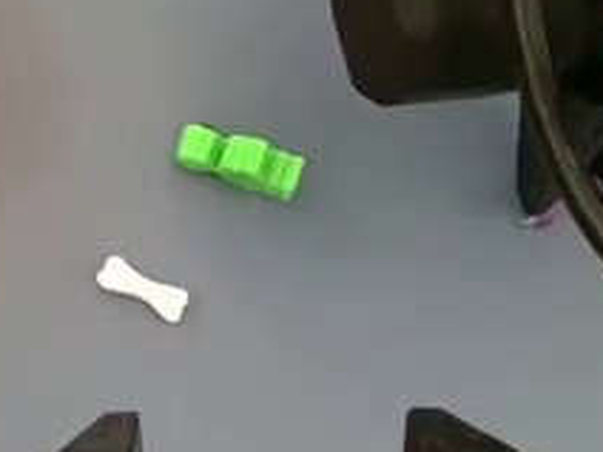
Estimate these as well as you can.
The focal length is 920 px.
(1) Please compute the straight-line distance between the white bone located at (137,288) and point (100,271). (Unit: m)
Solution: 0.011 m
(2) More than 0.5 m between the camera and the white bone located at (137,288)?
[A] Yes
[B] No
Solution: [B]
(3) Please tell me the depth of point (251,251) as seen from the camera.
[A] 0.550 m
[B] 0.127 m
[C] 0.264 m
Solution: [C]
(4) I'm wondering how far point (251,251) is from point (155,328).
[A] 0.059 m
[B] 0.035 m
[C] 0.100 m
Solution: [B]
(5) Range to point (100,271)?
[A] 0.122 m
[B] 0.249 m
[C] 0.060 m
[D] 0.507 m
Solution: [B]
(6) what is distance of point (27,248) to the camera
[A] 0.246 m
[B] 0.125 m
Solution: [A]
(7) So how far is point (223,44) from point (27,248)?
[A] 0.228 m
[B] 0.137 m
[C] 0.082 m
[D] 0.380 m
Solution: [C]
(8) Distance of point (155,328) from the lens?
[A] 0.414 m
[B] 0.252 m
Solution: [B]
